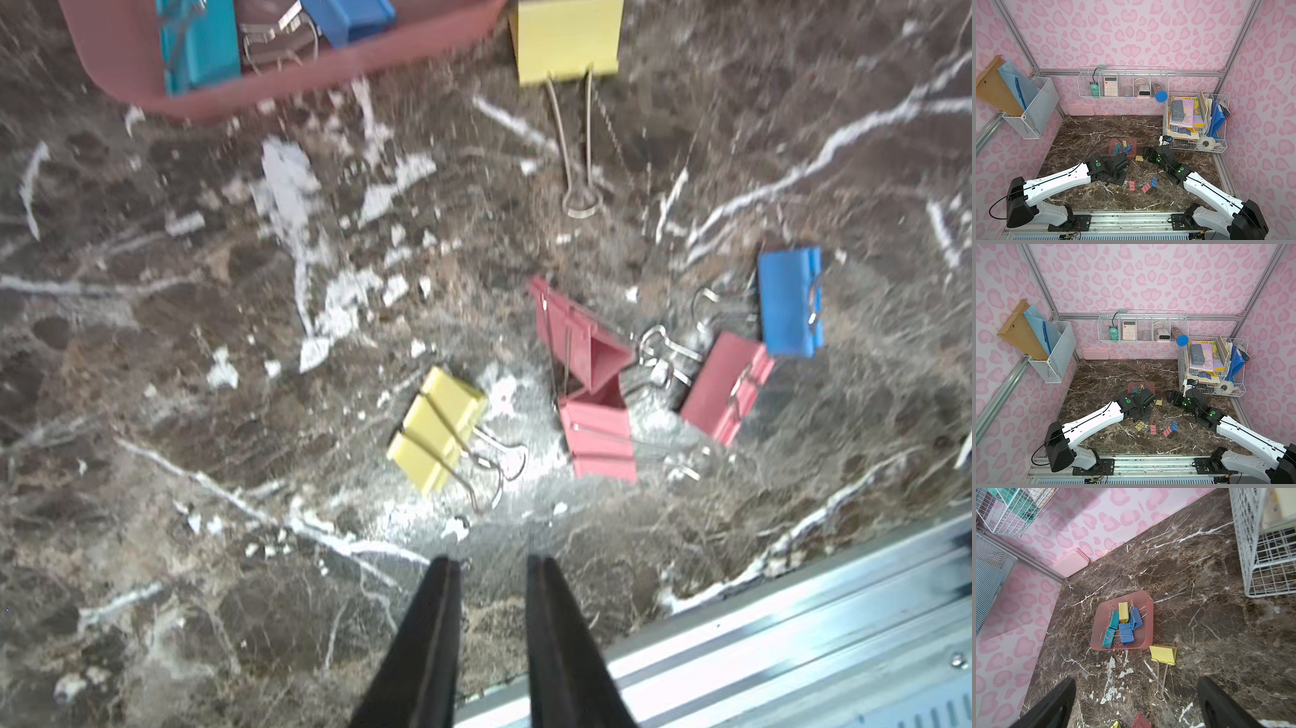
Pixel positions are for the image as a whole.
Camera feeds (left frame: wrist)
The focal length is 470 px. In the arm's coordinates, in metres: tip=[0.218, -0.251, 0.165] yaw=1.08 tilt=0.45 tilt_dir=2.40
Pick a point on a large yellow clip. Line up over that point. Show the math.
Large yellow clip: at (569, 36)
Where the gripper would land: (460, 412)
Offset right in the picture ≈ 0.053 m
Offset up in the picture ≈ 0.171 m
Picture right, in the arm's axes = (cos(yaw), sin(yaw)) = (cos(1.08), sin(1.08)) = (0.471, 0.882)
Picture up, in the arm's axes = (-sin(yaw), cos(yaw)) = (-0.882, 0.471)
Move = offset right × picture right + offset up × picture up = 0.053 × (0.471, 0.882) + 0.171 × (-0.882, 0.471) = (-0.126, 0.127) m
New position = tip + move = (0.218, -0.251) + (-0.126, 0.127) = (0.092, -0.124) m
Length of the move = √((-0.126)² + 0.127²) = 0.179 m
Lined up already (within 0.02 m)? 0.179 ≥ 0.02, so no
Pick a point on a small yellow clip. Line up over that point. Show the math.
Small yellow clip: at (436, 427)
Where the gripper would land: (460, 412)
Offset right in the picture ≈ -0.012 m
Offset up in the picture ≈ -0.007 m
Picture right, in the arm's axes = (cos(yaw), sin(yaw)) = (cos(1.08), sin(1.08)) = (0.471, 0.882)
Picture up, in the arm's axes = (-sin(yaw), cos(yaw)) = (-0.882, 0.471)
Move = offset right × picture right + offset up × picture up = -0.012 × (0.471, 0.882) + (-0.007) × (-0.882, 0.471) = (0.001, -0.014) m
New position = tip + move = (0.218, -0.251) + (0.001, -0.014) = (0.219, -0.265) m
Length of the move = √(0.001² + (-0.014)²) = 0.014 m
Lined up already (within 0.02 m)? 0.014 < 0.02, so yes
